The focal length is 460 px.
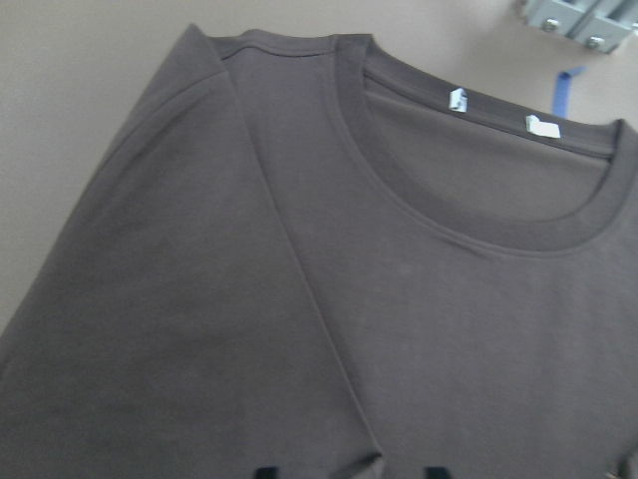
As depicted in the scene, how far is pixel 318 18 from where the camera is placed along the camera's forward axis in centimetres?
28.0

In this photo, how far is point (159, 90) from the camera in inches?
9.44

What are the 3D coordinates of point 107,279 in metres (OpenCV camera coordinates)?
(-0.092, 0.016, 0.200)

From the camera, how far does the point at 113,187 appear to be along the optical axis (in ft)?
0.708

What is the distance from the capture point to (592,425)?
220 mm

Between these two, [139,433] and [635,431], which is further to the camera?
[635,431]

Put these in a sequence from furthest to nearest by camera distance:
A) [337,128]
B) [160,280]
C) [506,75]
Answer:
[506,75] → [337,128] → [160,280]

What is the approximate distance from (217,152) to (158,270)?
2.66 inches

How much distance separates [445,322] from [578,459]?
86 millimetres

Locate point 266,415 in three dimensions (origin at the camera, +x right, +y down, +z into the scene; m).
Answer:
(-0.022, 0.072, 0.192)

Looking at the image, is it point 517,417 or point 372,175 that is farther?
point 372,175

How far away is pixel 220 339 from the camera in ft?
0.656

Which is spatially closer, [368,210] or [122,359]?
[122,359]

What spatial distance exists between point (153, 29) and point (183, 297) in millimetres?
153

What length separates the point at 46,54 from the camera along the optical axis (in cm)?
23.5

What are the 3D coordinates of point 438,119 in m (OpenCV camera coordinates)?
(0.069, -0.071, 0.270)

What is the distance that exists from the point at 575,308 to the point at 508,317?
0.133 feet

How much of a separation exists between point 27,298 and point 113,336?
0.039 meters

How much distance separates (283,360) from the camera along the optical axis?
0.201m

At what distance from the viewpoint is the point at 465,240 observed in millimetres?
243

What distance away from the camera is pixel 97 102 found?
23.1 centimetres

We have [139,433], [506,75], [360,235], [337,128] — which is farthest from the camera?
[506,75]

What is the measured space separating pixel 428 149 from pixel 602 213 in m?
0.110
